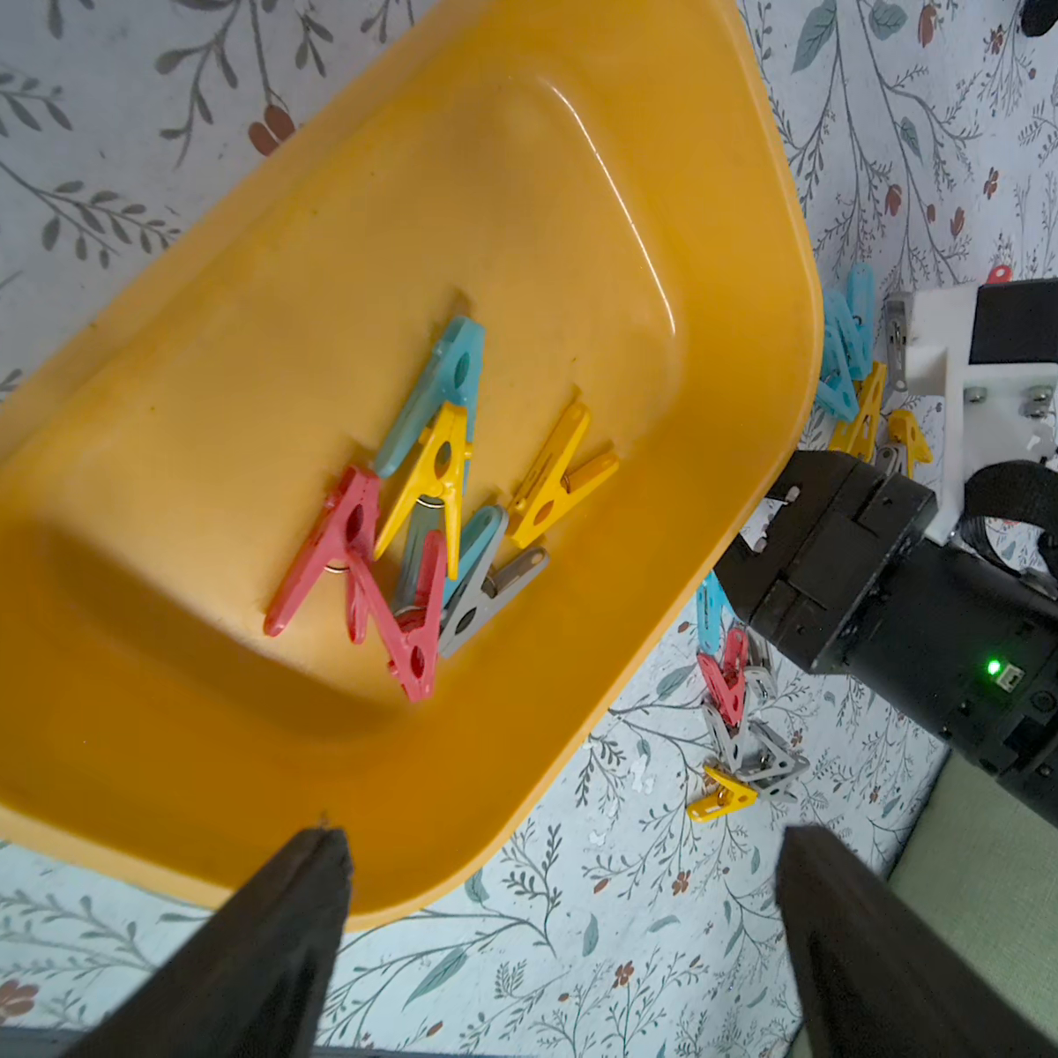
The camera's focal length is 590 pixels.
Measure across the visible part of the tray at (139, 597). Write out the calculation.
Actual span ≈ 24.0 cm
Edge pixels: (16, 843), (778, 139)
Apparent span = sqrt((778 - 16)^2 + (843 - 139)^2) = 1037 px
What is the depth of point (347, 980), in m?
0.248
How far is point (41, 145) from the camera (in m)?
0.135
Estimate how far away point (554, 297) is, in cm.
21.4
